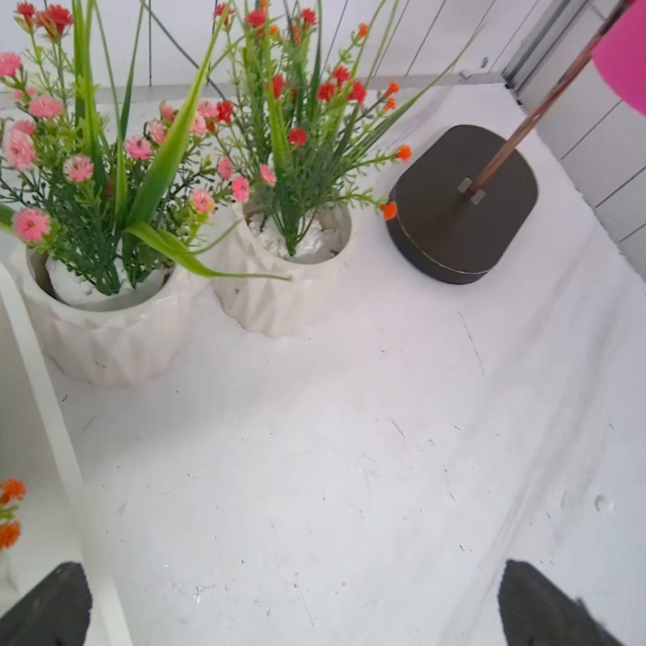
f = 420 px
Q1. Is the potted gypsophila at (112, 336) positioned less than 30 cm from the arm's fingertips?
A1. yes

Q2. What distance is the storage box at (37, 370) from the camera at? I need it in cm. Just the number.
A2. 18

Q3. Is the storage box at (37, 370) found on the right side of the jaws from the camera's view?
A3. no

